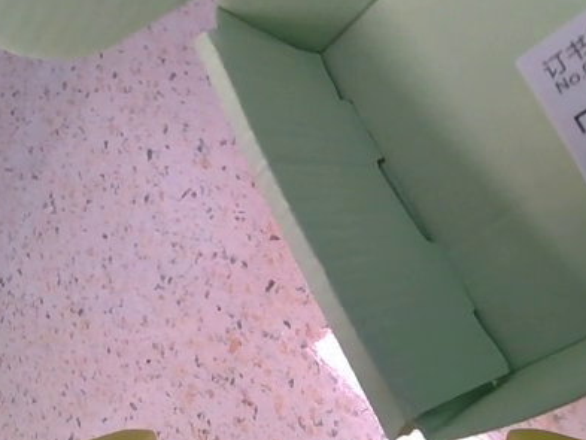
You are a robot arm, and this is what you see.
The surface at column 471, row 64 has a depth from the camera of 13.8 centimeters.
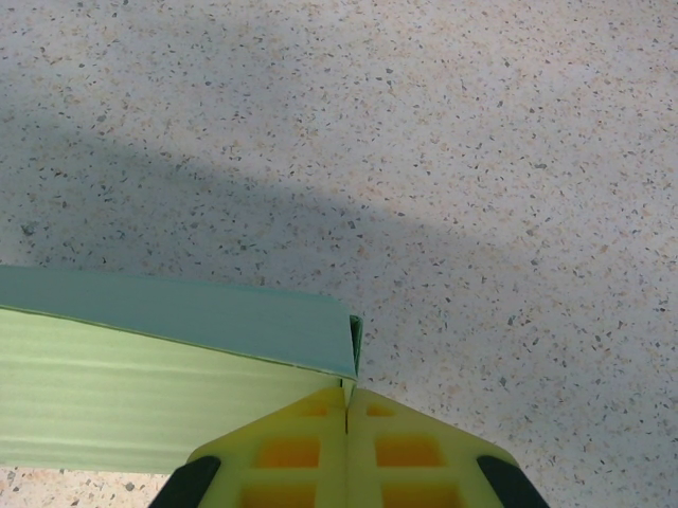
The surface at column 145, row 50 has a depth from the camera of 24.8 centimeters.
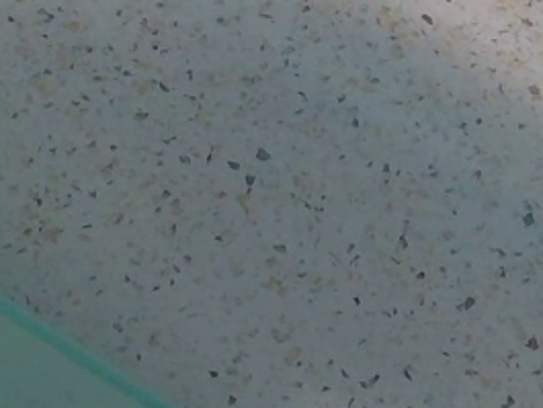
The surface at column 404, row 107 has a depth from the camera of 24.7 centimeters.
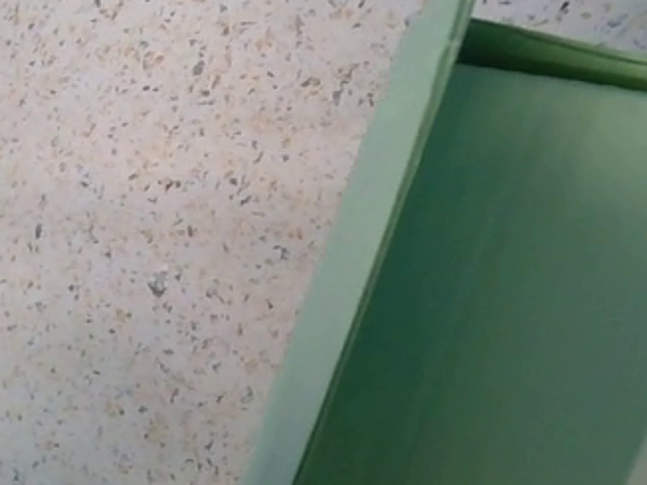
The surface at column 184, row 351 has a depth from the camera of 23.7 centimeters.
